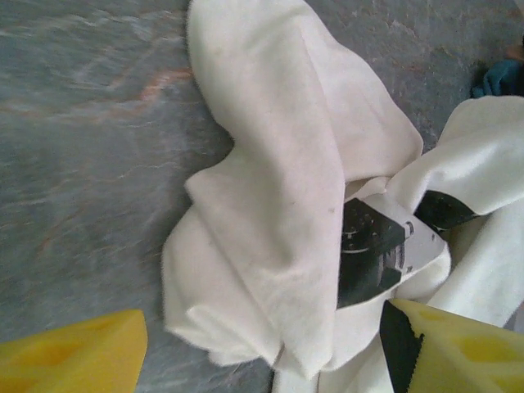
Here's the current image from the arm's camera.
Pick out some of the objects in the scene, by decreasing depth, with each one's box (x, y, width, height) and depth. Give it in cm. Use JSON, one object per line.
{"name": "teal cloth", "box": [472, 60, 50, 38], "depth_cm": 34.0}
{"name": "white cloth", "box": [163, 0, 361, 392], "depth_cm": 14.6}

